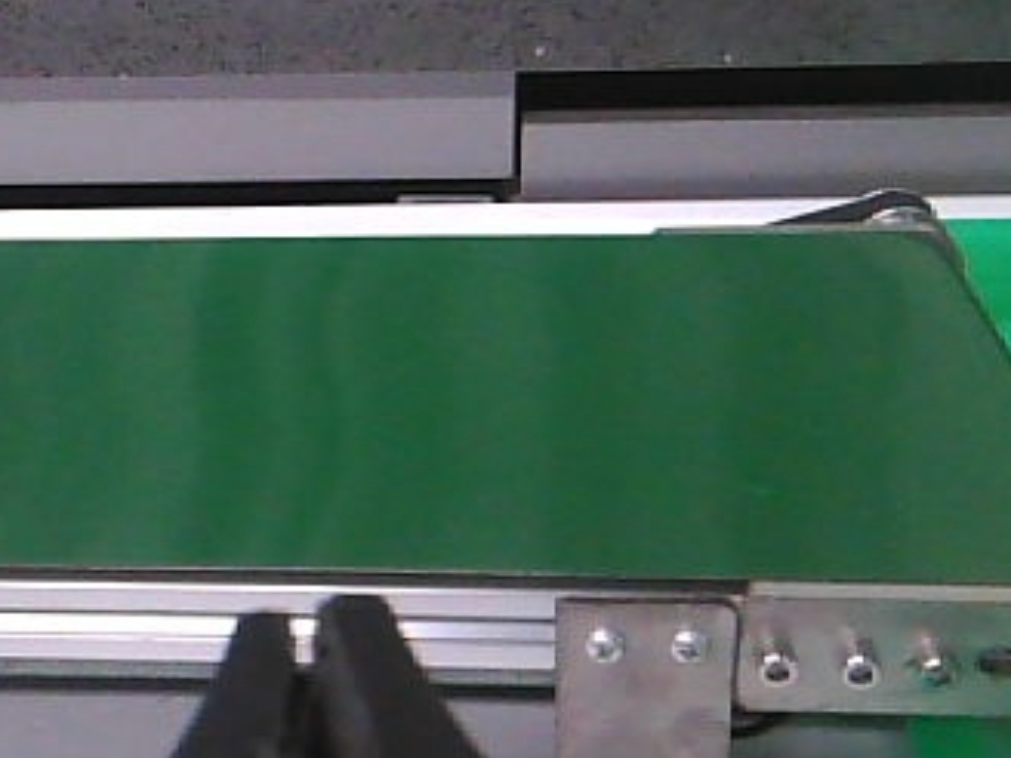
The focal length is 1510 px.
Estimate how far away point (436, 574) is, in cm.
29.5
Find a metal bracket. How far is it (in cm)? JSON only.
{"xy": [645, 664], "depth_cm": 29.0}
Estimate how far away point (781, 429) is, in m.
0.33
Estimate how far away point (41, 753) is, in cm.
35.5
